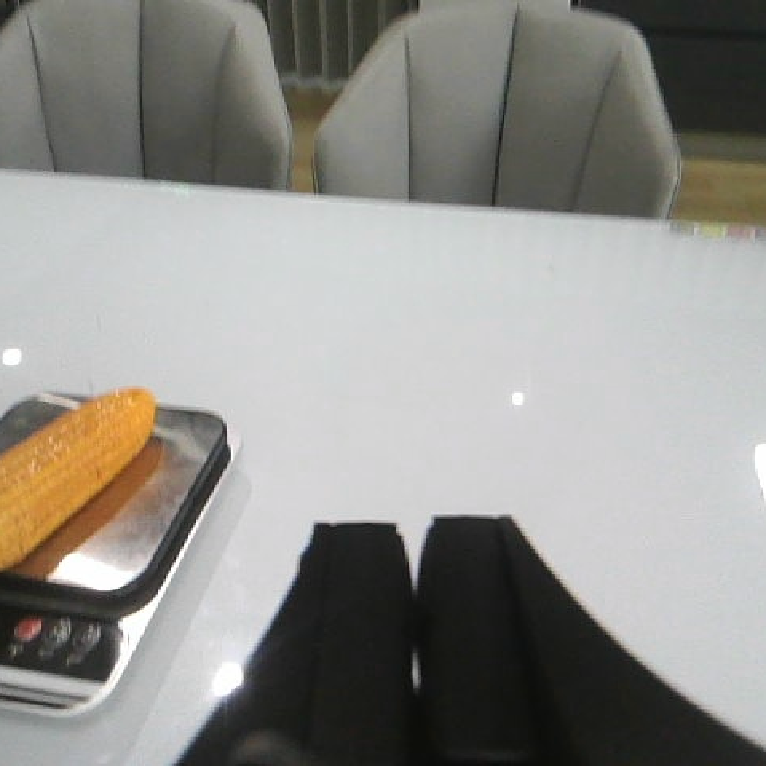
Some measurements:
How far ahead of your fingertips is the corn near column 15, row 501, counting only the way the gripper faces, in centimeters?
22.8 centimeters

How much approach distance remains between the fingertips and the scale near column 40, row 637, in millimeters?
202 millimeters

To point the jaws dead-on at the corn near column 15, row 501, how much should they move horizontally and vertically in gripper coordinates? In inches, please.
Left: 7.3 inches; down: 4.8 inches

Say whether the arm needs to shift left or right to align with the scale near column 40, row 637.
Left

